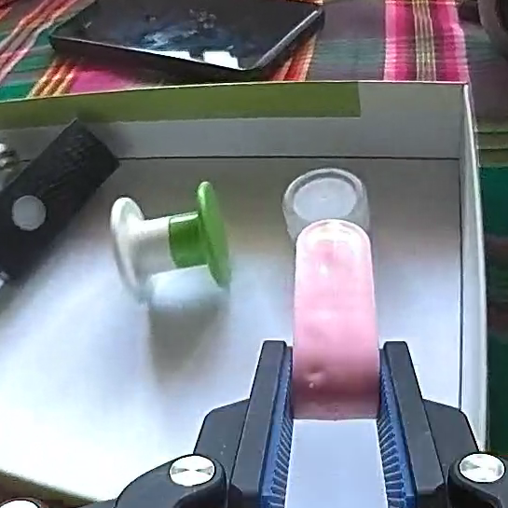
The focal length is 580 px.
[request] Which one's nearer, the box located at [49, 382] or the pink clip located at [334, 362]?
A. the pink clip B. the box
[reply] A. the pink clip
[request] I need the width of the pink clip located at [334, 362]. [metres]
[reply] 0.017 metres
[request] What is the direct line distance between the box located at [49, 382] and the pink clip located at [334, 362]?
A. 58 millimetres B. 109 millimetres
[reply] B. 109 millimetres
